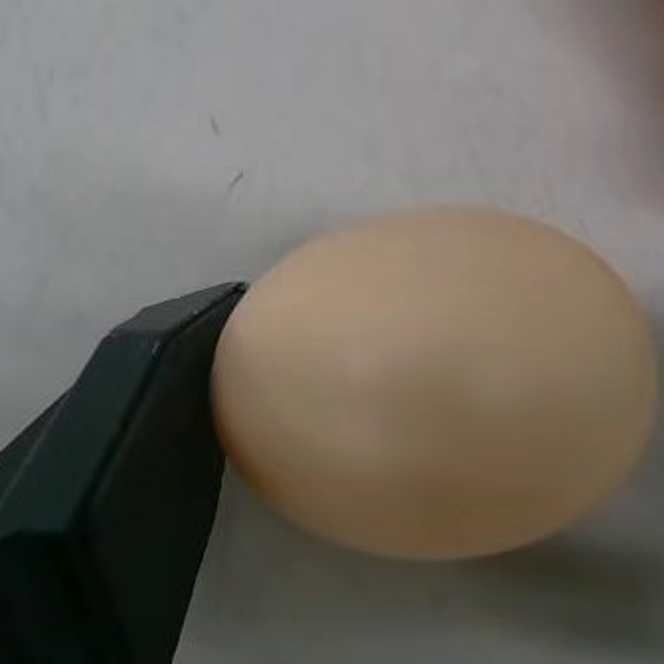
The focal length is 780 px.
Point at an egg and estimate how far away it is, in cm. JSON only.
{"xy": [435, 376], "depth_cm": 7.4}
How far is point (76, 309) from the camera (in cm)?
10.7
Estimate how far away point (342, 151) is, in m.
0.12
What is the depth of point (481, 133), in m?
0.12
